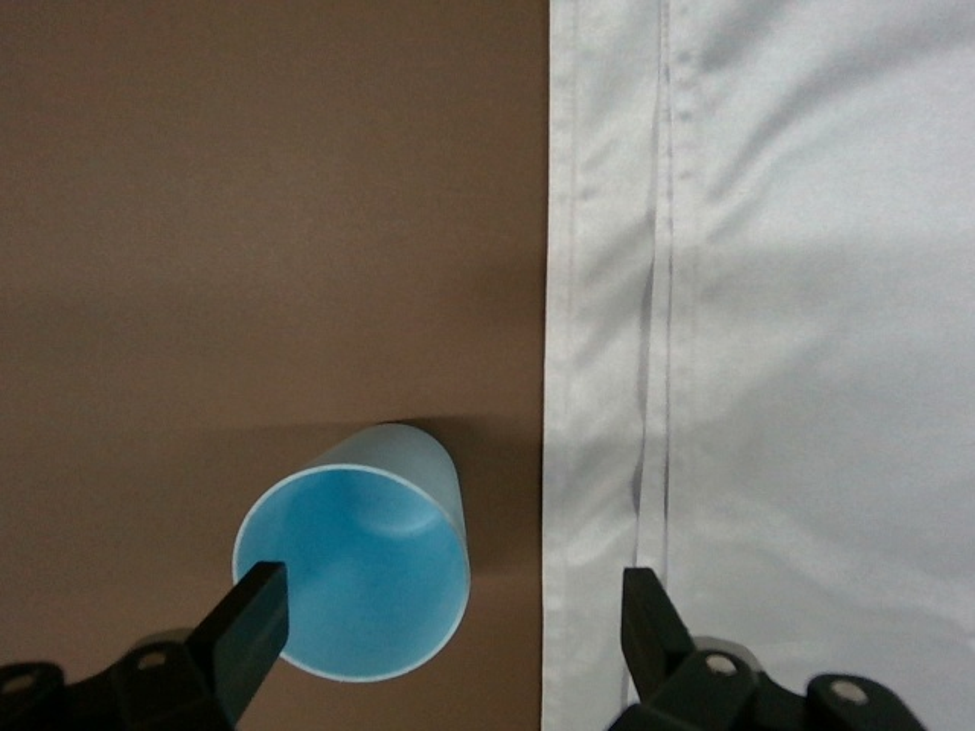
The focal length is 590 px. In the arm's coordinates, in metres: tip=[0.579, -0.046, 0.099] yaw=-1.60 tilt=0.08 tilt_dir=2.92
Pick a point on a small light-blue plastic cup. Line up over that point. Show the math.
Small light-blue plastic cup: pixel (355, 570)
Spot straight below the gripper: (462, 547)
Error right in the image: about -0.050 m
Error up in the image: about -0.034 m
Image right, in the arm's axes = (cos(yaw), sin(yaw)) = (cos(-1.60), sin(-1.60)) = (-0.029, -1.000)
Image up, in the arm's axes = (-sin(yaw), cos(yaw)) = (1.000, -0.029)
Move = error right * image right + error up * image up = -0.050 * (-0.029, -1.000) + (-0.034) * (1.000, -0.029) = (-0.033, 0.051) m
Target = tip + move = (0.579, -0.046) + (-0.033, 0.051) = (0.546, 0.005) m
Distance to move = sqrt((-0.033)^2 + 0.051^2) = 0.061 m
Lined up before the move (within 0.02 m)? 0.061 >= 0.02, so no
